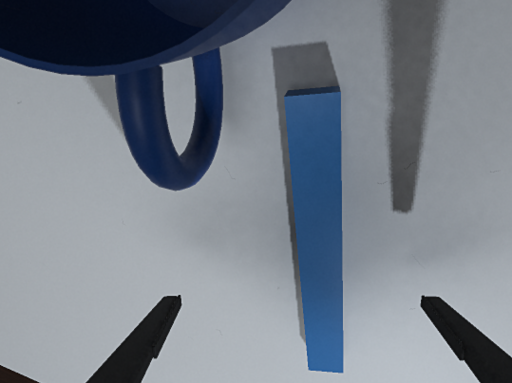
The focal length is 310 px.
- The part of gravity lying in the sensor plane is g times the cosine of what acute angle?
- ~60°
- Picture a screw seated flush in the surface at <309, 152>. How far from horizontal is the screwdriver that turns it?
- ~90°
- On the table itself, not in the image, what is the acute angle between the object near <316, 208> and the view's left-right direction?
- ~82°
